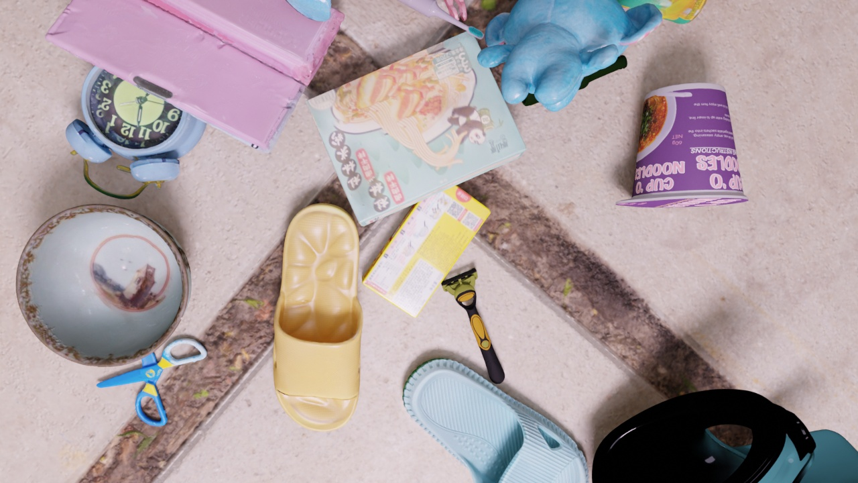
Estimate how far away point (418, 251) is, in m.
0.686
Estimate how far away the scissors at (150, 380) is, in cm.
69.3
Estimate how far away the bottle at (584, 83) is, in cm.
68.5
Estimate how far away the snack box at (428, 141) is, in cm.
65.8
